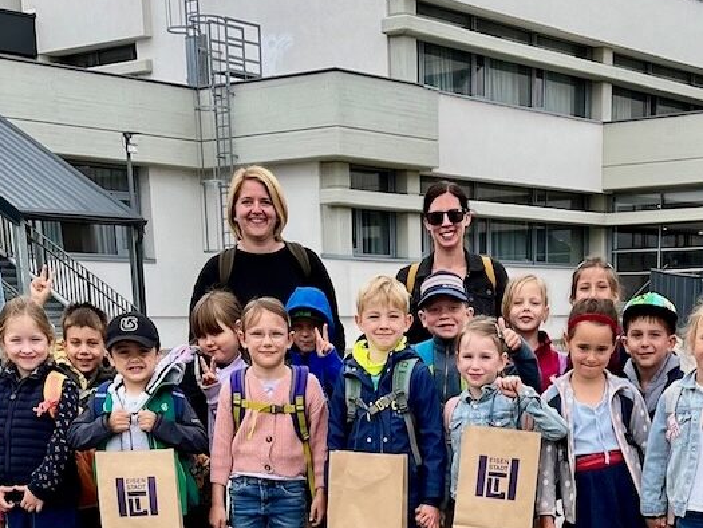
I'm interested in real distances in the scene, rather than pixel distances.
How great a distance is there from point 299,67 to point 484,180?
5114 millimetres

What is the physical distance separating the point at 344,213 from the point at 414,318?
48.6 feet

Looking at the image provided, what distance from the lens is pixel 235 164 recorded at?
64.4 feet

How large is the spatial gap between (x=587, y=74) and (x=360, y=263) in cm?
905

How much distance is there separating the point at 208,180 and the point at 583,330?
55.6 ft

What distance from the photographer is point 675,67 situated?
26029 mm

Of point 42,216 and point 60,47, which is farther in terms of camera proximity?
point 60,47

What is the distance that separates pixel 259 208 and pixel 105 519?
5.14ft

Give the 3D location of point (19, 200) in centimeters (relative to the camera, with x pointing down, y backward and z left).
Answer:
(-87, -1314, 458)

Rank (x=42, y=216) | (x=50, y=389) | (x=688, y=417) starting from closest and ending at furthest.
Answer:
(x=688, y=417) → (x=50, y=389) → (x=42, y=216)

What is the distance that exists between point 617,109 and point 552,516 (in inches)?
915

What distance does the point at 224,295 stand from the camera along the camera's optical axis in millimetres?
4302

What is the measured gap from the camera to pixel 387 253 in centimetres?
2013

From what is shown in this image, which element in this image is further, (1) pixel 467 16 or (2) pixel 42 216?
(1) pixel 467 16

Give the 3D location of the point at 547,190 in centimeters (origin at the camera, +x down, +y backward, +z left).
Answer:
(-198, -2371, -529)

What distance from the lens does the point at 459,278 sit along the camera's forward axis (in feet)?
14.0

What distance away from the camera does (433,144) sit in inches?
781

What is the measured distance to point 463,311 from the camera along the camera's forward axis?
390cm

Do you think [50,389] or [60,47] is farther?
[60,47]

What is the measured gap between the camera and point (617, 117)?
82.1 ft

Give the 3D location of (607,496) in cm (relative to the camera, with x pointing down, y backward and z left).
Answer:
(96, -355, -106)

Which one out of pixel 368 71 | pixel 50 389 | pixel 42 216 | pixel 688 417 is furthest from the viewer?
pixel 368 71

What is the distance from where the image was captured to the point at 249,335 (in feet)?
12.7
